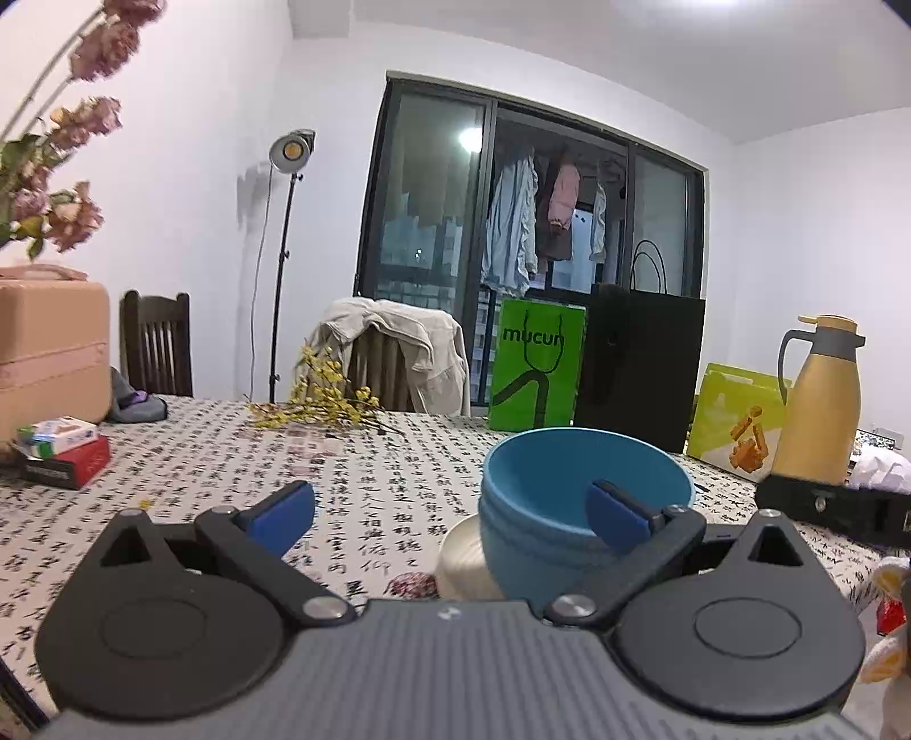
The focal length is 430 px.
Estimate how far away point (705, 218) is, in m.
2.647
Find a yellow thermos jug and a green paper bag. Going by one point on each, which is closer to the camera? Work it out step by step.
Yellow thermos jug: pixel (801, 458), depth ~ 49.5 cm
Green paper bag: pixel (539, 340), depth ~ 87.2 cm
Compare the depths: 49.5 < 87.2
Closer: yellow thermos jug
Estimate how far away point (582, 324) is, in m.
0.868
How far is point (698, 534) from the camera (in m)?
0.084
